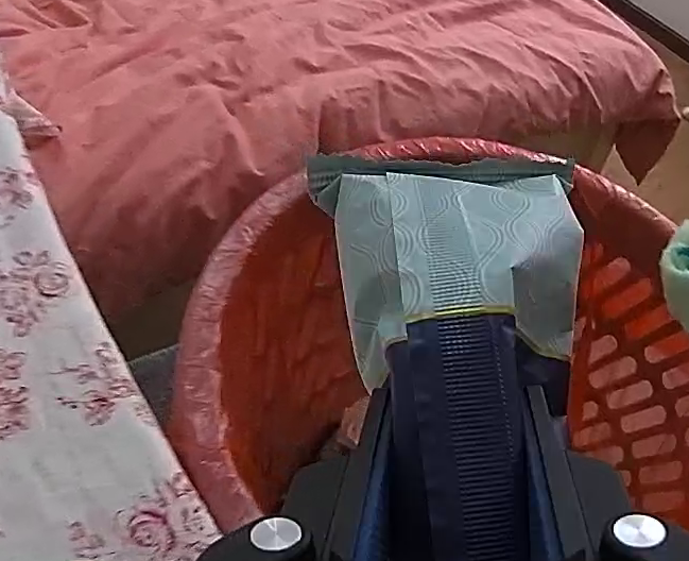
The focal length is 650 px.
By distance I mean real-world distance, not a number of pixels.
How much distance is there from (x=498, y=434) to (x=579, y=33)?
1097 millimetres

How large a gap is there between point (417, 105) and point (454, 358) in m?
0.733

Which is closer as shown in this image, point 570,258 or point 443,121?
point 570,258

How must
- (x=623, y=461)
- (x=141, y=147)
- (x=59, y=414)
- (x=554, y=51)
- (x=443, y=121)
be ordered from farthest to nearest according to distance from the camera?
(x=554, y=51), (x=443, y=121), (x=141, y=147), (x=623, y=461), (x=59, y=414)

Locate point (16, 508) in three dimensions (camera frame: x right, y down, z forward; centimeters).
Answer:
(-10.7, 7.2, 18.1)

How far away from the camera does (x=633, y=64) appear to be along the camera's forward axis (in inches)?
40.88

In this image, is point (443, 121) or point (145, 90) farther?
point (443, 121)

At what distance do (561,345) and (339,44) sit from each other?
2.615ft

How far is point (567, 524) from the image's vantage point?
7.8cm

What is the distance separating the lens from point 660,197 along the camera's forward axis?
1.540m

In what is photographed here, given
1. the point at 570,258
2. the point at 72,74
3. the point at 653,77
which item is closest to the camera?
the point at 570,258

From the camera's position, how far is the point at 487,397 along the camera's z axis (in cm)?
10.3

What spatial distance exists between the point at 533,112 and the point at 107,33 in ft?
2.035

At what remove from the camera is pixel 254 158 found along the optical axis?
0.698 metres

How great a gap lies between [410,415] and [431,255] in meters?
0.031

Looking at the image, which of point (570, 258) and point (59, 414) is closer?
point (570, 258)

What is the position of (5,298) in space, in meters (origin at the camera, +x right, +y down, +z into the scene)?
(-0.133, 0.008, 0.231)

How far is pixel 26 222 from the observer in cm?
25.6

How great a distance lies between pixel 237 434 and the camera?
0.792 feet

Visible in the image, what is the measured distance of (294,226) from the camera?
305mm

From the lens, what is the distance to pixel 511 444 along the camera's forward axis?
10.0cm

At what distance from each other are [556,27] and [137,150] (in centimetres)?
74.6

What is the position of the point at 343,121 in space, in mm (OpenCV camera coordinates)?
(-4, -184, 751)
